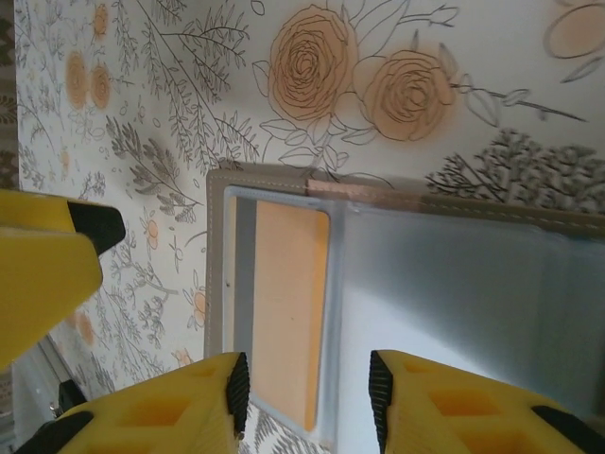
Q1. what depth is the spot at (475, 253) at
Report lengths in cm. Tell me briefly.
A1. Depth: 10.2 centimetres.

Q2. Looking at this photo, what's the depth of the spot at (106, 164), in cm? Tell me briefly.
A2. 24.8 centimetres or so.

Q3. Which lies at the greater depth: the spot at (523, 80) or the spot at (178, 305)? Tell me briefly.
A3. Looks like the spot at (178, 305).

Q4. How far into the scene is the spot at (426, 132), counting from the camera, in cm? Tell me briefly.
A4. Estimated at 10.9 centimetres.

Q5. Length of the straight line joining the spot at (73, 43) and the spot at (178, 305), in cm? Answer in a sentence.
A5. That's roughly 20.3 centimetres.

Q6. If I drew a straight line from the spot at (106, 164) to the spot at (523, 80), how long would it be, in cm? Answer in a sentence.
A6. My estimate is 24.6 centimetres.

